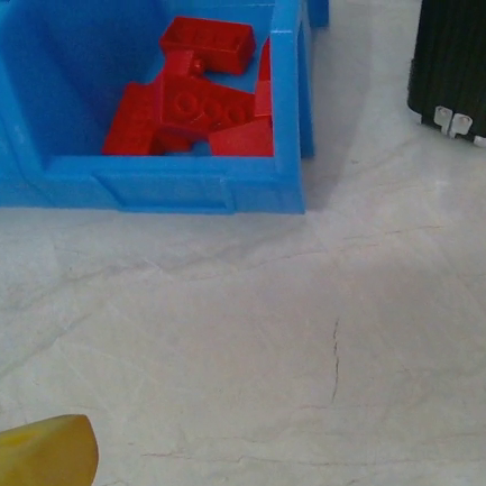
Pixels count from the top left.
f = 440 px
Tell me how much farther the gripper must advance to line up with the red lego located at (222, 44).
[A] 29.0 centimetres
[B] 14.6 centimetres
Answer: [A]
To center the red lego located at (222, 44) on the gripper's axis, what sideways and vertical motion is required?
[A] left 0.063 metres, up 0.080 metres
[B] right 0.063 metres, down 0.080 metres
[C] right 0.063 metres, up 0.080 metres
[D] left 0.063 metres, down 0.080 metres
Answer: [A]
